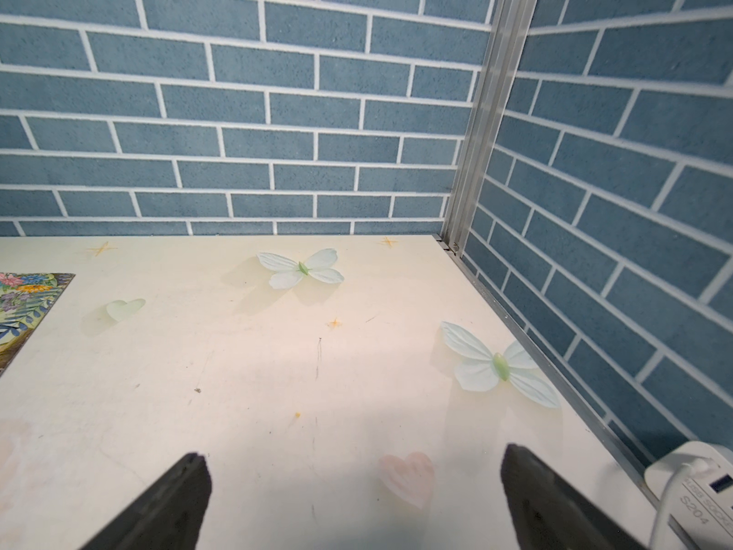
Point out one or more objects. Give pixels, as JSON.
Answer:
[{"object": "power strip", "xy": [722, 491]}]

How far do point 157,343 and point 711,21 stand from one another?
1.590 ft

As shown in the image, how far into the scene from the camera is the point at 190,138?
1.281 ft

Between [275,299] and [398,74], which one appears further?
[398,74]

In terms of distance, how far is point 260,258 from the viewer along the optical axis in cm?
40.2

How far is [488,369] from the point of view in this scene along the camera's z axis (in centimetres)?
29.4

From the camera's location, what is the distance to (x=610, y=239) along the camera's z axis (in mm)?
308

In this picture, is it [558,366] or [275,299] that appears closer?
[275,299]

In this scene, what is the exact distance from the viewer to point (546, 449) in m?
0.235

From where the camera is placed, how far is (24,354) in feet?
0.774

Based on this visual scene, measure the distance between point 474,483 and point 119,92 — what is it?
1.665 feet

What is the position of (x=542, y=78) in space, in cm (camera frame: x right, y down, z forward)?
(20.1, -21.0, 37.7)

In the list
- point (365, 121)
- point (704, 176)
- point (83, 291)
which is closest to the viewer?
point (704, 176)

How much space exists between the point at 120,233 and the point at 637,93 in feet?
1.991

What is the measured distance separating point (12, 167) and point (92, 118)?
123 mm

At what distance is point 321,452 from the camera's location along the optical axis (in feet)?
0.681

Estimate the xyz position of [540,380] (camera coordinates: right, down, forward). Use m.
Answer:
(0.159, 0.090, 0.291)

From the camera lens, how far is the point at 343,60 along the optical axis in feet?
1.265
